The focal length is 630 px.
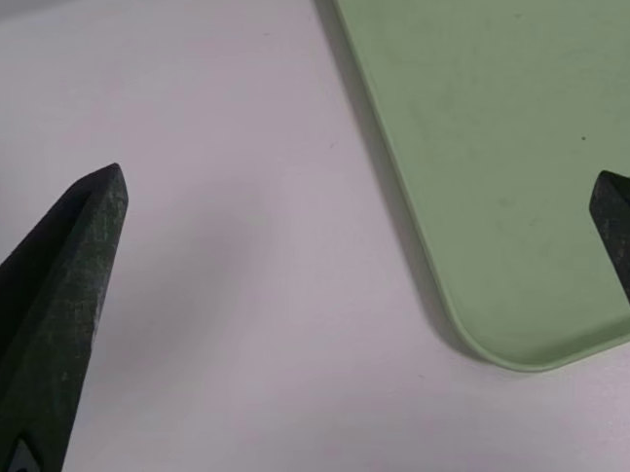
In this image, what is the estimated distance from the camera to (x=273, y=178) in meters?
0.276

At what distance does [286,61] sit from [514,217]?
0.405ft

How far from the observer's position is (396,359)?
267 mm

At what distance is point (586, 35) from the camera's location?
288 mm

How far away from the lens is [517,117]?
0.281 metres

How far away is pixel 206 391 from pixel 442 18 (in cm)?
19.6

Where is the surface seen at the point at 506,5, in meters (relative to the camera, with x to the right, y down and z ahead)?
(0.090, -0.108, 0.289)

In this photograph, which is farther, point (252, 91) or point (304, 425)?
point (252, 91)

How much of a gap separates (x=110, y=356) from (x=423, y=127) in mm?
167

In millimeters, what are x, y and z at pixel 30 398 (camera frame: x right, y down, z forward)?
(-36, 21, 80)

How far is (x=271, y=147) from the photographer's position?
278mm

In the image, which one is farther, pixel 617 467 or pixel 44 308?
pixel 617 467

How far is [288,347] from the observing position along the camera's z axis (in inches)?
10.46

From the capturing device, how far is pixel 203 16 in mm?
286

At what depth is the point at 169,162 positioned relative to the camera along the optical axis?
0.275 m

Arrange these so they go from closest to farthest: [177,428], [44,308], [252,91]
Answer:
[44,308], [177,428], [252,91]

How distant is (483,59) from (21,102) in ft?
0.689

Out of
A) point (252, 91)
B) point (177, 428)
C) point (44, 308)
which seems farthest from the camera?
point (252, 91)

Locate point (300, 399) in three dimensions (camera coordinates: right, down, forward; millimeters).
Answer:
(-6, 67, 263)

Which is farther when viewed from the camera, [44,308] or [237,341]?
[237,341]

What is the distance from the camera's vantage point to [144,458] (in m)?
0.257

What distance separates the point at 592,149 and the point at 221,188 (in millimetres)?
166

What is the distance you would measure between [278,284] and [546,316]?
0.376 ft
